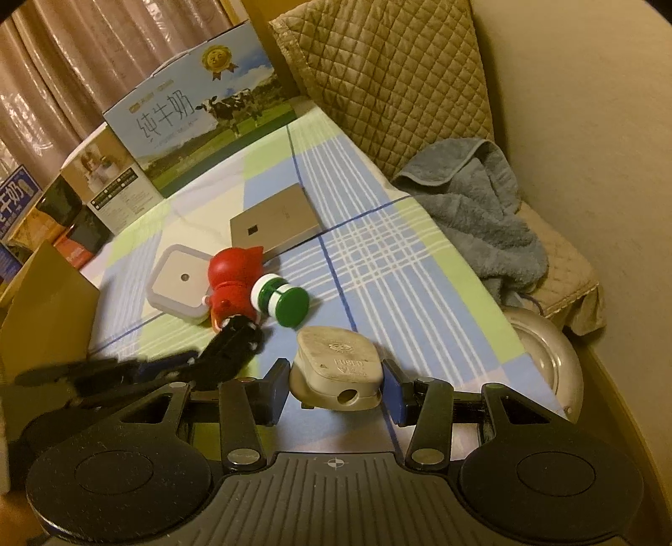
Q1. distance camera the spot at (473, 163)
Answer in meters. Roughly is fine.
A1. Looking through the camera, the spot at (473, 163) is about 0.58 m away.

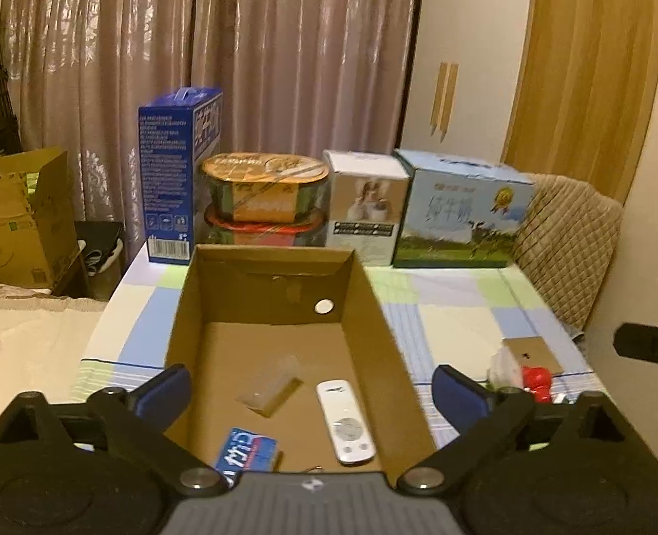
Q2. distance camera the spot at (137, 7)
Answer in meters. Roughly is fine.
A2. Looking through the camera, the spot at (137, 7) is about 1.15 m away.

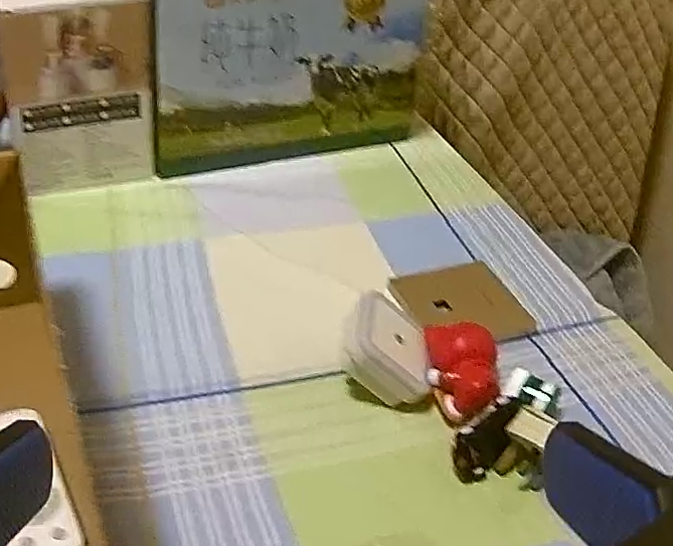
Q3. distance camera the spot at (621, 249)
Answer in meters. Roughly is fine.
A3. Looking through the camera, the spot at (621, 249) is about 1.01 m away.

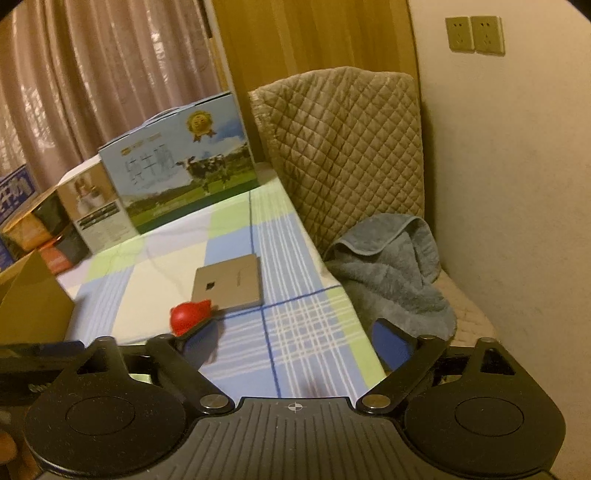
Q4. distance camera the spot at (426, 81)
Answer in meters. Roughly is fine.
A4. Looking through the camera, the spot at (426, 81) is about 0.59 m away.

